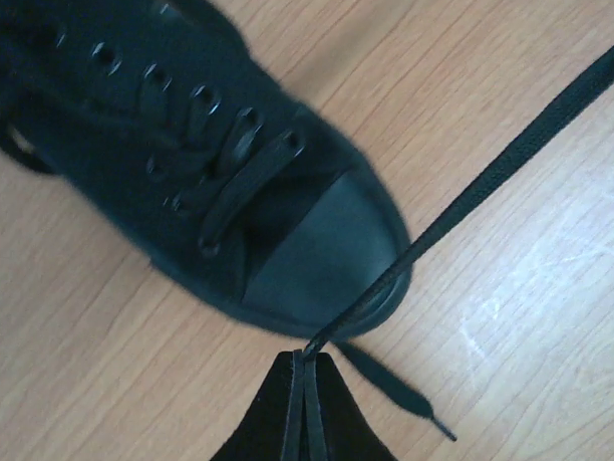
1. Find the depth of the table at (507, 322).
a: 30 cm b: 49 cm c: 18 cm
c: 18 cm
2. From the camera's viewpoint, is point (559, 175) closer in than the black shoe at (186, 142)?
a: No b: Yes
a: No
3. the depth at point (266, 201)?
a: 13 cm b: 7 cm c: 27 cm
a: 13 cm
4. If I'm looking through this camera, how far away is point (264, 341)?
a: 40 cm b: 18 cm
b: 18 cm
5. Which has the larger distance to the camera, point (94, 395) or point (65, 145)?
a: point (94, 395) b: point (65, 145)
a: point (94, 395)
